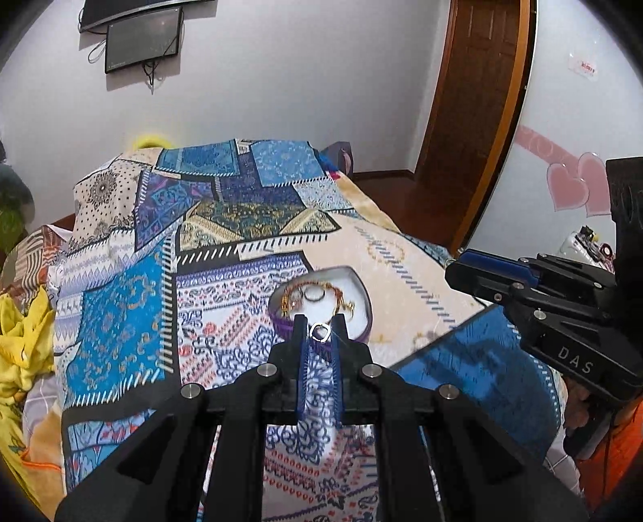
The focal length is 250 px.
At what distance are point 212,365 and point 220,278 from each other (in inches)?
4.44

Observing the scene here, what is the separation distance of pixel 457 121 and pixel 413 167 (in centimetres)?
67.6

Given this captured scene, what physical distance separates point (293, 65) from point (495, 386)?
1.584m

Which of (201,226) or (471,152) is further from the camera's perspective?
(471,152)

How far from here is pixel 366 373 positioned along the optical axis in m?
0.077

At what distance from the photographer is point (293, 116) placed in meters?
1.339

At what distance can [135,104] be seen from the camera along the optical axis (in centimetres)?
80.7

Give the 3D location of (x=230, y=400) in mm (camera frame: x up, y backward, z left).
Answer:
(-42, -63, 27)

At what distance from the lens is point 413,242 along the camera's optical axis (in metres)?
0.371

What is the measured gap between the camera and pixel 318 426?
16.8cm

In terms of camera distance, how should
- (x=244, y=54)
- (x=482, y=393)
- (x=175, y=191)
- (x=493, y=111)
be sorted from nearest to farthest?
1. (x=482, y=393)
2. (x=175, y=191)
3. (x=244, y=54)
4. (x=493, y=111)

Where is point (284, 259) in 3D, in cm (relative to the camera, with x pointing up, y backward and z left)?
(0.1, -31.8, 4.7)

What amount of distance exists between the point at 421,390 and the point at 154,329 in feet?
0.820

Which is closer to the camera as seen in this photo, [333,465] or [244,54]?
[333,465]

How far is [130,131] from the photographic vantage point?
2.899 ft

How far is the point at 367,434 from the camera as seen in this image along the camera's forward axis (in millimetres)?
163

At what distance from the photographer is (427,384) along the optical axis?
19.0cm

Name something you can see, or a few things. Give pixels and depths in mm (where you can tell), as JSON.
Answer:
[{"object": "bedspread", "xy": [223, 282], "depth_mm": 278}, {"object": "wooden door", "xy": [474, 99], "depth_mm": 1288}, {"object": "purple heart-shaped jewelry box", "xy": [363, 300], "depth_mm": 237}, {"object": "silver ring", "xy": [320, 331]}, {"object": "dark ring", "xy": [314, 295]}]
